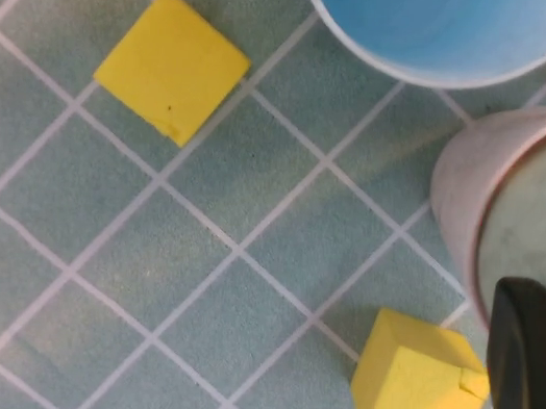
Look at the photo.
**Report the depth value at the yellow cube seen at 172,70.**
~19.9cm

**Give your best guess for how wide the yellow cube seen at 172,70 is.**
~3.5cm

